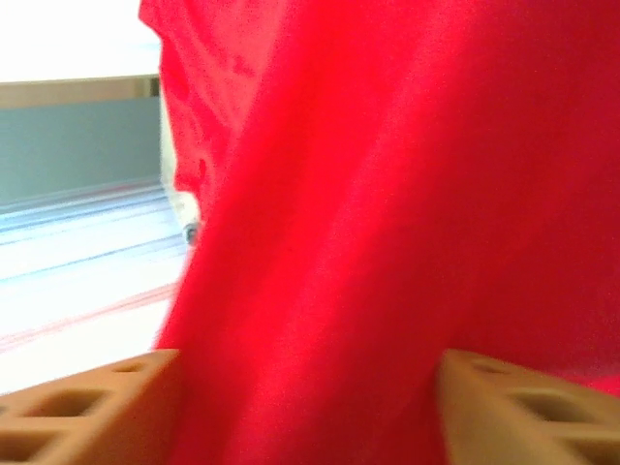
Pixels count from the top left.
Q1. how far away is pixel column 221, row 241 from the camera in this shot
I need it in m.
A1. The depth is 0.090 meters.

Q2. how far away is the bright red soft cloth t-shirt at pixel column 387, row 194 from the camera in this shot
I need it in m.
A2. The depth is 0.073 meters.

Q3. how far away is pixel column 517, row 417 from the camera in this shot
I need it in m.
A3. The depth is 0.063 meters.

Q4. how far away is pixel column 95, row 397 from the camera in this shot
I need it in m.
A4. The depth is 0.072 meters.

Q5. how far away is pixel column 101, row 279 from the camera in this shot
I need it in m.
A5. The depth is 0.748 meters.

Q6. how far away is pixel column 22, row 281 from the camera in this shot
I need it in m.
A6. The depth is 0.702 meters.

